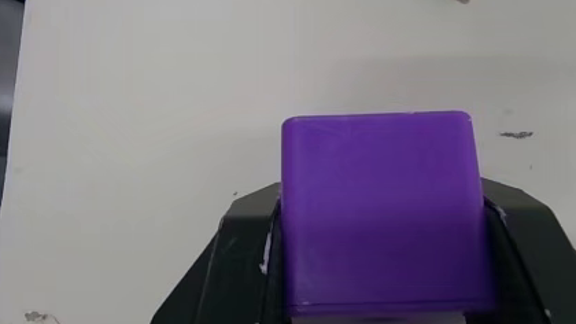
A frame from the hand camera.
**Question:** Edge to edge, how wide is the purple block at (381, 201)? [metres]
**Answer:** 0.028 metres

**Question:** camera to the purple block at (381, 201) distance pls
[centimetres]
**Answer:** 7.7 centimetres

